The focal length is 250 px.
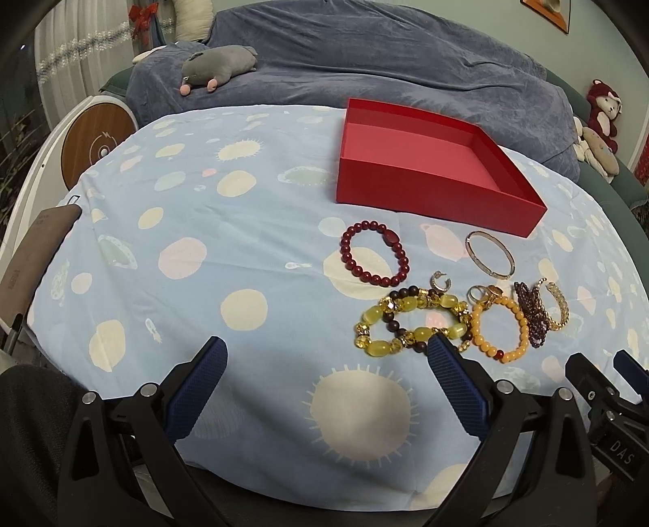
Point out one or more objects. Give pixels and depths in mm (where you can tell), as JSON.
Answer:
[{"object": "dark red bead bracelet", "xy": [375, 256]}, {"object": "thin gold bangle", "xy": [489, 254]}, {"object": "empty red box", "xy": [430, 162], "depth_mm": 314}, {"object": "grey plush toy", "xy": [219, 67], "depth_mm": 736}, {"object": "yellow-green bead bracelet", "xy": [406, 324]}, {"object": "blue-covered sofa", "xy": [365, 61], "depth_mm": 926}]

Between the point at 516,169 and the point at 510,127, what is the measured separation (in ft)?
2.820

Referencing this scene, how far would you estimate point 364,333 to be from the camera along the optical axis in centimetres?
15.5

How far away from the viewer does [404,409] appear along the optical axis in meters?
0.127

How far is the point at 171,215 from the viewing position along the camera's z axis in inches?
8.82

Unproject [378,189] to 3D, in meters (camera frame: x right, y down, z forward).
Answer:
(0.049, -0.068, 0.219)

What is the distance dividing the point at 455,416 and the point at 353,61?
1374 millimetres

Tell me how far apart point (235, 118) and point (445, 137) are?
0.389 metres

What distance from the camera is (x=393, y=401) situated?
5.15 inches

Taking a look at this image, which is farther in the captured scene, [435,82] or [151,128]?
[435,82]

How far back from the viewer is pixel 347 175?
213mm

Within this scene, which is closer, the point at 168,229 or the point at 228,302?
the point at 228,302

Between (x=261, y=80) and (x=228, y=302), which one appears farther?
(x=261, y=80)

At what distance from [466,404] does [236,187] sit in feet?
0.890

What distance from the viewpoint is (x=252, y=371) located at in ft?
0.457

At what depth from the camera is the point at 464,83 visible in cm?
88.7

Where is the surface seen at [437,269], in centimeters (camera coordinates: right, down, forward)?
(9.4, 0.5, 19.5)

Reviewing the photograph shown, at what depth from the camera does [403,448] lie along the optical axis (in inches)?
4.39
